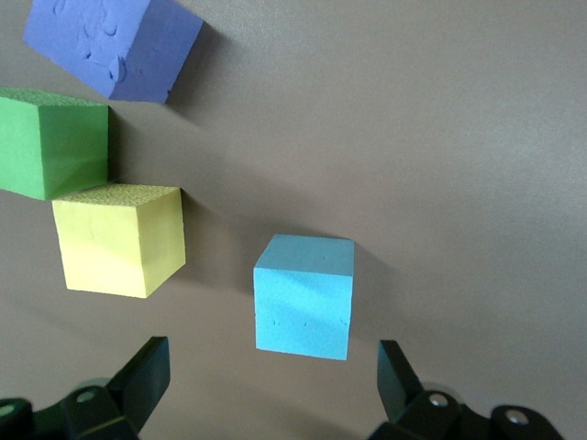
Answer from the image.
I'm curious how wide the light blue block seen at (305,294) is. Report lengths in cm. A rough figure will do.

Around 6 cm

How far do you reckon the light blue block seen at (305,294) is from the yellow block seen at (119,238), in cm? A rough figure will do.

Around 12 cm

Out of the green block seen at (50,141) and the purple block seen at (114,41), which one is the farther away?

The green block

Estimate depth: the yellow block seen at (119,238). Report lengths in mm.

Around 225 mm

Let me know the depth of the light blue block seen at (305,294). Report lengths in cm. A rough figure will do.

Around 21 cm

